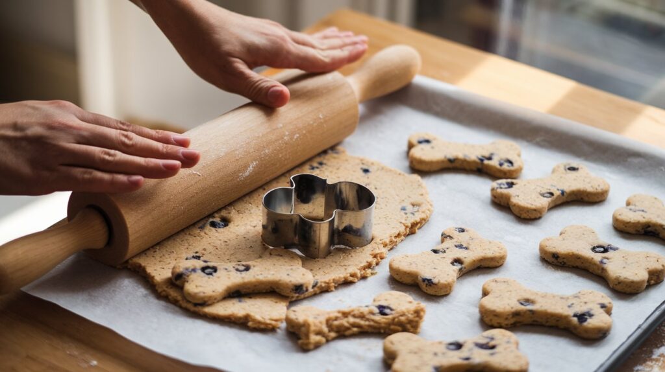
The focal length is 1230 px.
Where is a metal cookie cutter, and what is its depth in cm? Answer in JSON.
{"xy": [317, 215], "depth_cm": 95.0}
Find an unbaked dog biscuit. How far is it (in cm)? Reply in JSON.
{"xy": [243, 277], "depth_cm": 85.3}
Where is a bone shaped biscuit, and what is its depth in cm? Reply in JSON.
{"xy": [454, 353], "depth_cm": 79.8}
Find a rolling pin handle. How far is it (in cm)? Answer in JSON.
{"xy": [385, 72], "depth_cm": 110.6}
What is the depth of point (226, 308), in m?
0.839
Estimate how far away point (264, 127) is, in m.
0.978
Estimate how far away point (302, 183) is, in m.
0.935
